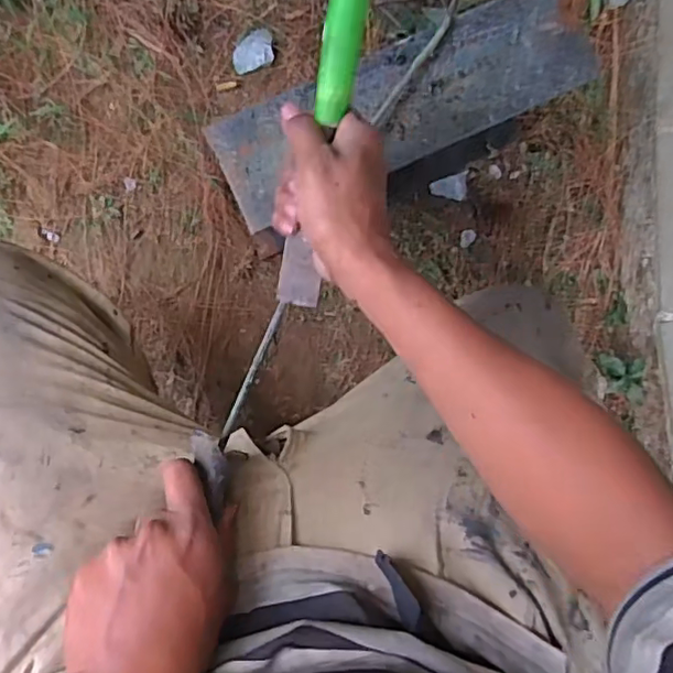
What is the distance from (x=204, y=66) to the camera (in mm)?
699

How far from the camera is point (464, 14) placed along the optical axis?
53.9cm

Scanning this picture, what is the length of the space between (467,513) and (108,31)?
61.9 cm

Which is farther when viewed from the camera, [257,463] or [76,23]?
[76,23]

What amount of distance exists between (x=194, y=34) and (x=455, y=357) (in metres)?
0.517

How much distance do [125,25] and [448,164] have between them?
396 mm

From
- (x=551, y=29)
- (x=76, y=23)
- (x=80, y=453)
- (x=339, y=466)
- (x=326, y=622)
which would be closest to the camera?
(x=326, y=622)

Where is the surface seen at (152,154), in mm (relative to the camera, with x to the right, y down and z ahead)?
(-208, -205, 698)

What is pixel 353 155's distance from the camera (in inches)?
16.21

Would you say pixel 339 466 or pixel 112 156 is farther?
pixel 112 156

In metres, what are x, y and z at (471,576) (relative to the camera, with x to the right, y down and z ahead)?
(0.094, 0.167, 0.459)

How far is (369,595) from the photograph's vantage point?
1.422 ft

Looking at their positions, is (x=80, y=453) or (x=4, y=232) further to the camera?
(x=4, y=232)

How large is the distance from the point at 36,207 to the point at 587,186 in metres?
0.628

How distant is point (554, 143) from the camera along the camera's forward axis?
73.6cm

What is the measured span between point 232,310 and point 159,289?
86mm

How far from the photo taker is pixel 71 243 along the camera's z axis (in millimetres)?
697

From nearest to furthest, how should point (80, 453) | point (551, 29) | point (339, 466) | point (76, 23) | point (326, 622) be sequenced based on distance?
point (326, 622) < point (80, 453) < point (339, 466) < point (551, 29) < point (76, 23)

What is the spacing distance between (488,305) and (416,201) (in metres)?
0.173

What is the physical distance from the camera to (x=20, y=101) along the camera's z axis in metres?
0.675

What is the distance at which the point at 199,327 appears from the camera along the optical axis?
71.3cm

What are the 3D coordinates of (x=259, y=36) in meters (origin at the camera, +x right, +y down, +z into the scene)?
(-0.088, -0.340, 0.697)

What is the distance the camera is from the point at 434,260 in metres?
0.745
